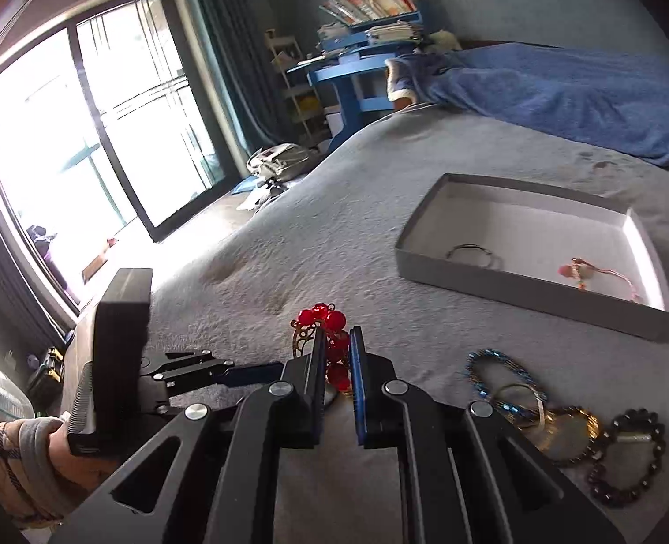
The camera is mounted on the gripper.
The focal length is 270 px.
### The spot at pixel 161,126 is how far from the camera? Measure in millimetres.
1398mm.

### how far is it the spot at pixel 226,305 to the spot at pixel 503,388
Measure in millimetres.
281mm.

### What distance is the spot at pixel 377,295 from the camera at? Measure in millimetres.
253mm.

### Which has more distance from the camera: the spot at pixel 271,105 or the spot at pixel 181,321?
The spot at pixel 271,105.

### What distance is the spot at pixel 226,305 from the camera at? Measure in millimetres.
289mm.

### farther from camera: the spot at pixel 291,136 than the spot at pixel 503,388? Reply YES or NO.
YES.

